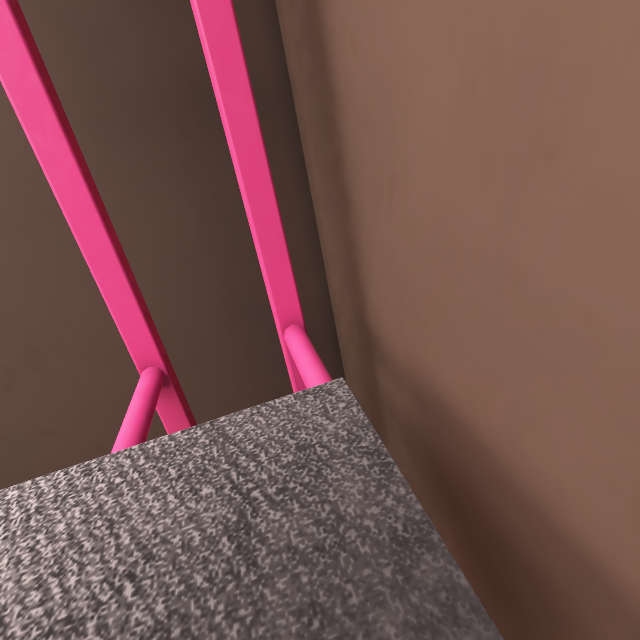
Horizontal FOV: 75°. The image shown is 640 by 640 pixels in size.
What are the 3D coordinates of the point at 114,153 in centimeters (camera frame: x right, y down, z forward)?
(-37.1, -30.1, 75.0)

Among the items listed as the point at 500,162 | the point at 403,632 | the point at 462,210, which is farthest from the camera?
the point at 462,210

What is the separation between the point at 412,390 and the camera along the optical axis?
24.61 inches

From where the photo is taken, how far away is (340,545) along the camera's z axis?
299 mm

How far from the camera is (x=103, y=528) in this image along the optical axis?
35.0 cm

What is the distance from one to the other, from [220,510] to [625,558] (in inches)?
11.97

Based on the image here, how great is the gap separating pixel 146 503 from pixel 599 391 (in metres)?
0.367

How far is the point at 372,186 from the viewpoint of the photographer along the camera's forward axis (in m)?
0.544

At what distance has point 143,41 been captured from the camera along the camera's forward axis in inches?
27.39

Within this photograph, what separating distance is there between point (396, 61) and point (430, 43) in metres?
0.065

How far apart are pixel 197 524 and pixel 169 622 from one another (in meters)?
0.071

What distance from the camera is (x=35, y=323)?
2.732 feet

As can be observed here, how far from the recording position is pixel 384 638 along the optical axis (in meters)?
0.244

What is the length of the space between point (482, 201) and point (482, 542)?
0.440 meters

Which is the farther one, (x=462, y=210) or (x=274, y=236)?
(x=274, y=236)

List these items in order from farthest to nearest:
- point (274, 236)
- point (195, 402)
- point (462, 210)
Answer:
1. point (195, 402)
2. point (274, 236)
3. point (462, 210)

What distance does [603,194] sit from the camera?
23.0 centimetres

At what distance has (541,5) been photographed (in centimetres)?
23.3

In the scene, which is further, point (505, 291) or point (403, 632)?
point (505, 291)

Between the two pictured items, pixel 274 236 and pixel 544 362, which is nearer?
pixel 544 362

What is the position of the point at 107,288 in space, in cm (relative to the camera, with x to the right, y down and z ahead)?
(-30.3, -4.5, 59.2)

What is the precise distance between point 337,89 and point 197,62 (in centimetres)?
32.2

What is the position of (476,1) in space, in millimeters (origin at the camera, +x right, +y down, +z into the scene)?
(105, -213, 278)
